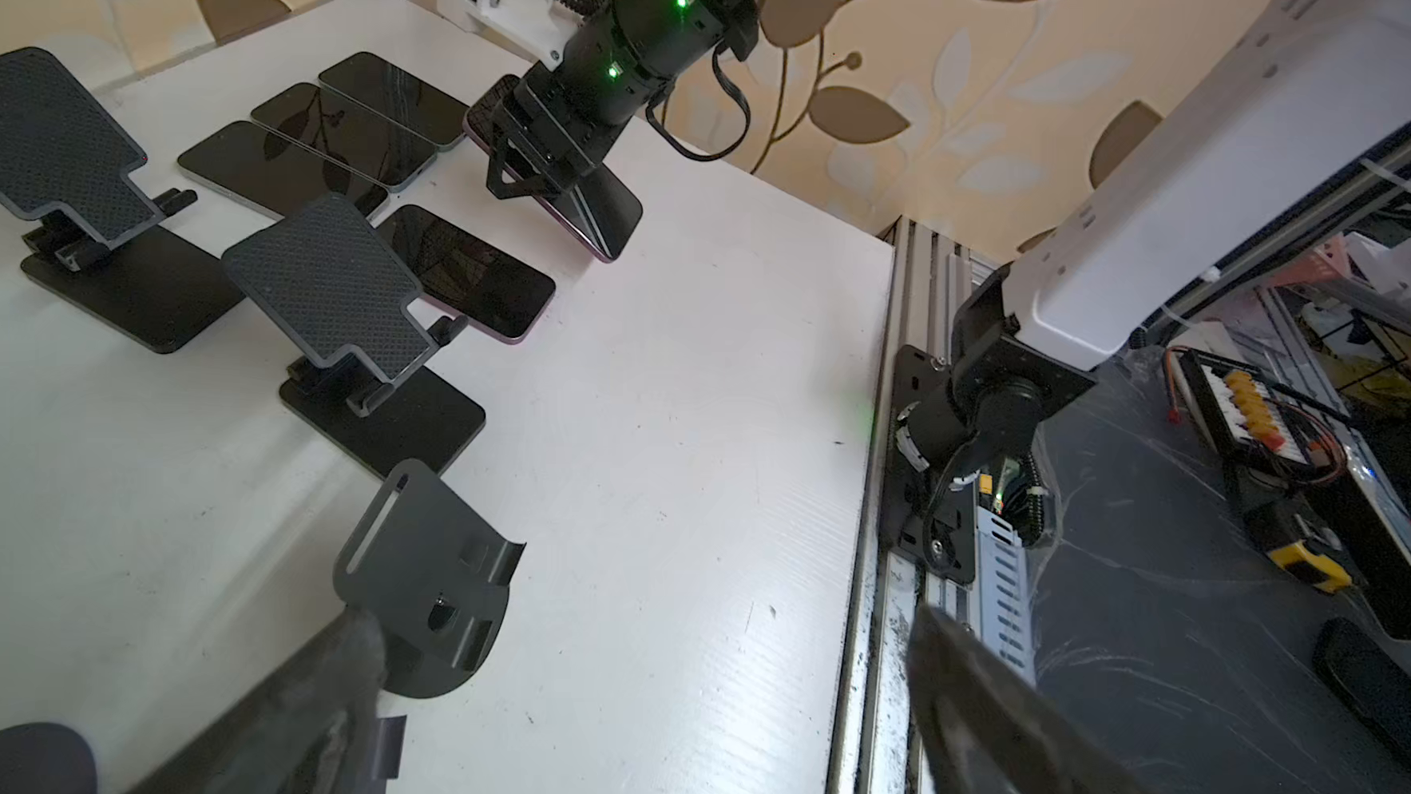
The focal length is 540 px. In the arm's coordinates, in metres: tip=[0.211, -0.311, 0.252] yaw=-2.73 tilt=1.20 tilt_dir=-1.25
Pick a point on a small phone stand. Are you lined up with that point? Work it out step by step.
Small phone stand: pixel (426, 569)
Going straight down, the gripper lands at: (532, 773)
Error right in the image ≈ -0.061 m
Error up in the image ≈ 0.062 m
Image right, in the arm's axes = (cos(yaw), sin(yaw)) = (cos(-2.73), sin(-2.73)) = (-0.916, -0.400)
Image up, in the arm's axes = (-sin(yaw), cos(yaw)) = (0.400, -0.916)
Move = error right · image right + error up · image up = -0.061 · (-0.916, -0.400) + 0.062 · (0.400, -0.916) = (0.081, -0.032) m
New position = tip + move = (0.211, -0.311) + (0.081, -0.032) = (0.292, -0.343) m
Distance to move = √(0.081² + (-0.032)²) = 0.087 m
Lined up (within 0.02 m)? 0.087 ≥ 0.02, so no
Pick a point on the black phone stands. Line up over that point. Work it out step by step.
Black phone stands: pixel (30, 129)
Going straight down, the gripper lands at: (532, 773)
Error right in the image ≈ -0.307 m
Error up in the image ≈ 0.246 m
Image right, in the arm's axes = (cos(yaw), sin(yaw)) = (cos(-2.73), sin(-2.73)) = (-0.916, -0.400)
Image up, in the arm's axes = (-sin(yaw), cos(yaw)) = (0.400, -0.916)
Move = error right · image right + error up · image up = -0.307 · (-0.916, -0.400) + 0.246 · (0.400, -0.916) = (0.380, -0.103) m
New position = tip + move = (0.211, -0.311) + (0.380, -0.103) = (0.591, -0.414) m
Distance to move = √(0.380² + (-0.103)²) = 0.394 m
Lined up before moving (within 0.02 m)? 0.394 ≥ 0.02, so no
